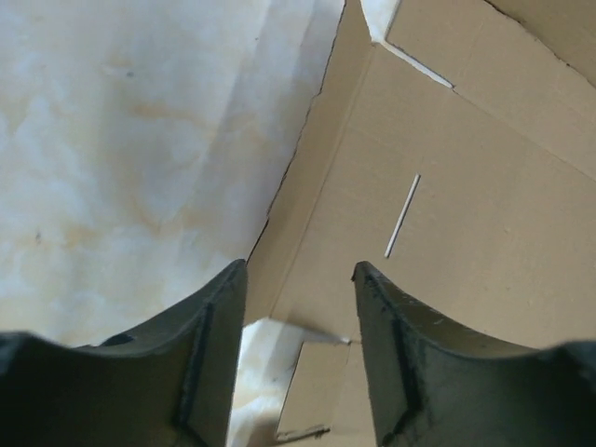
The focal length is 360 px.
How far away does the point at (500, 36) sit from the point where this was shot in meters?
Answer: 0.242 meters
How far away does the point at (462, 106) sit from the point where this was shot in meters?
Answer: 0.241 meters
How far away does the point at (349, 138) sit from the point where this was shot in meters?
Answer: 0.219 meters
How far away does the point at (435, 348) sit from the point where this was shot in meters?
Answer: 0.065 meters
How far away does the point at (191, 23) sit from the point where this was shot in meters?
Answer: 0.182 meters
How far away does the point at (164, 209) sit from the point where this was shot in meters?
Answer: 0.192 meters
